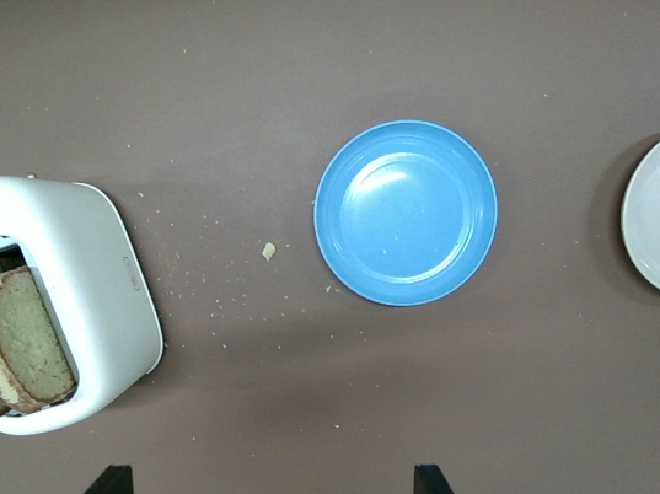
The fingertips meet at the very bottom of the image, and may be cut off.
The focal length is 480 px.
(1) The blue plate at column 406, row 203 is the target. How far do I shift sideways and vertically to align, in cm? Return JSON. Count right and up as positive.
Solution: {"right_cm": 12.1, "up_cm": 13.2}
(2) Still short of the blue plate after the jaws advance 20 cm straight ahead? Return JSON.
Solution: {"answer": true}
